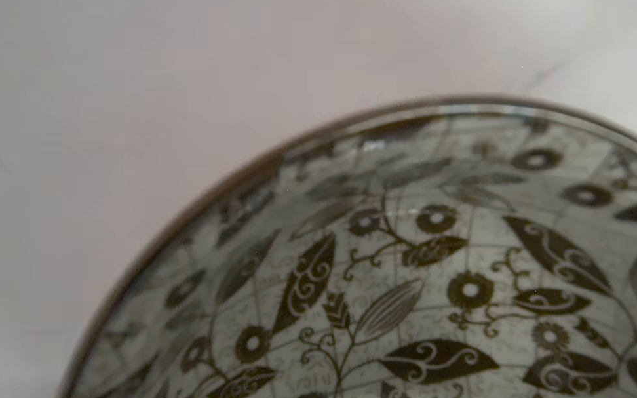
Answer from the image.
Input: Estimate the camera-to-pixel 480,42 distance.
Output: approx. 11.1 cm
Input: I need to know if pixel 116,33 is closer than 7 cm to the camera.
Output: no
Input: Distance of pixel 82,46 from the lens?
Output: approx. 10.3 cm
